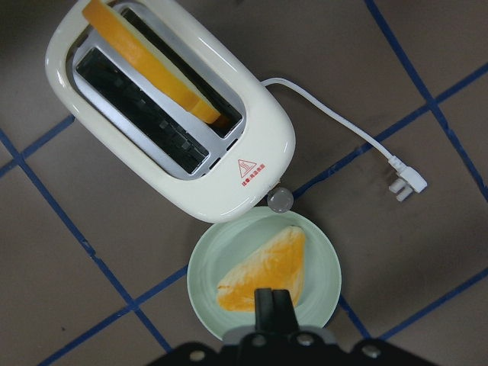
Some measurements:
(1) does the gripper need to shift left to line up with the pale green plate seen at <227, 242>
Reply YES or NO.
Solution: YES
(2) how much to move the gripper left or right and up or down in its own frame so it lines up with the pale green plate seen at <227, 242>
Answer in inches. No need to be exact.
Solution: 1 in to the left and 2 in down
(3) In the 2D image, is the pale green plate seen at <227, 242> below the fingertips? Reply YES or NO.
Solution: NO
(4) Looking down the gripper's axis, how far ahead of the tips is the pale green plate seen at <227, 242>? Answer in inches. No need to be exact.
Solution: 12 in
